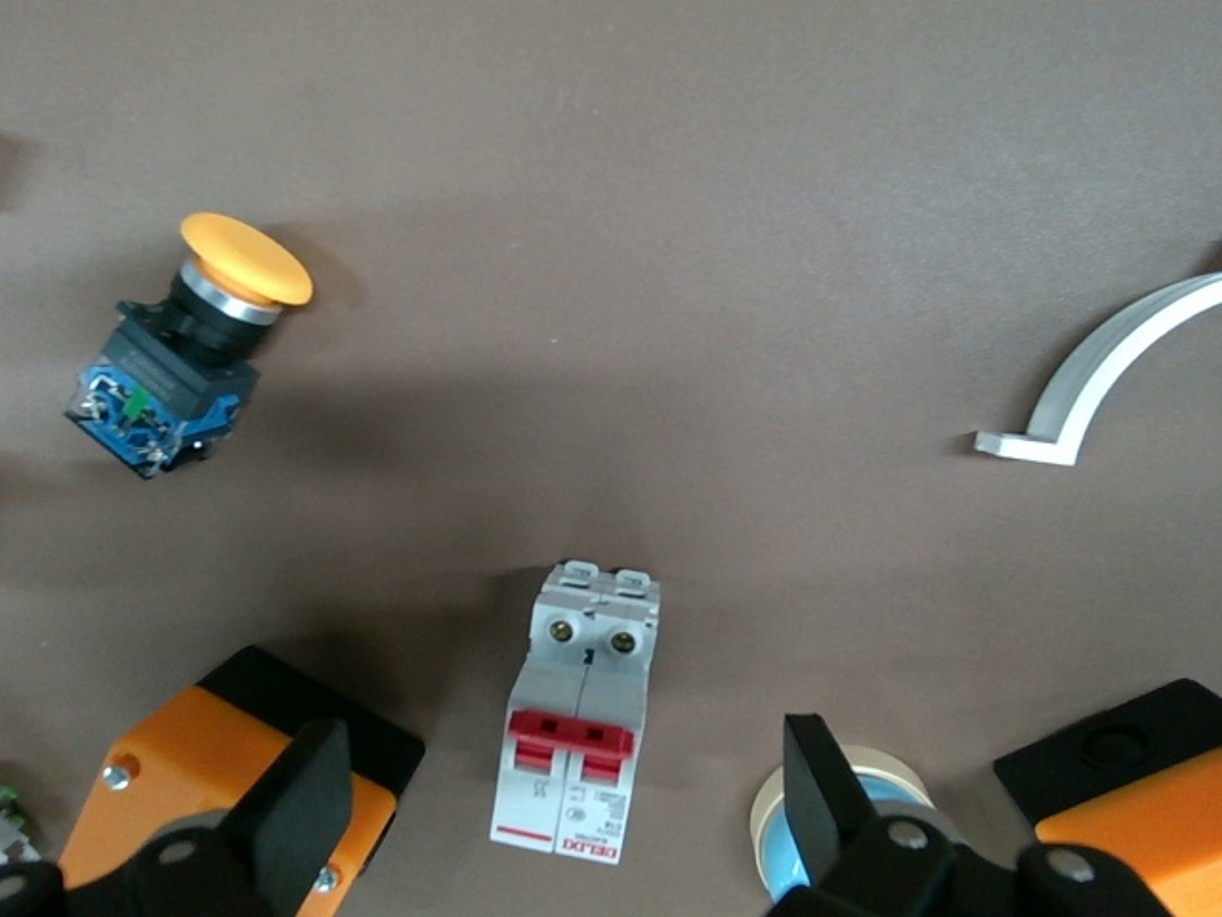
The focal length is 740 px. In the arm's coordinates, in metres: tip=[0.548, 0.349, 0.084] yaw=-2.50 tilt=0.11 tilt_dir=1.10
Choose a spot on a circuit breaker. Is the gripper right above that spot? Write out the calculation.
Circuit breaker: at (579, 709)
Where the gripper would land: (592, 645)
Offset right in the image ~ -0.001 m
Offset up in the image ~ -0.008 m
Image right, in the arm's axes = (cos(yaw), sin(yaw)) = (cos(-2.50), sin(-2.50)) = (-0.801, -0.598)
Image up, in the arm's axes = (-sin(yaw), cos(yaw)) = (0.598, -0.801)
Move = offset right * image right + offset up * image up = -0.001 * (-0.801, -0.598) + (-0.008) * (0.598, -0.801) = (-0.004, 0.007) m
Target = tip + move = (0.548, 0.349) + (-0.004, 0.007) = (0.544, 0.356) m
Distance to move = sqrt((-0.004)**2 + 0.007**2) = 0.008 m
Lined up (within 0.02 m)? 0.008 < 0.02, so yes
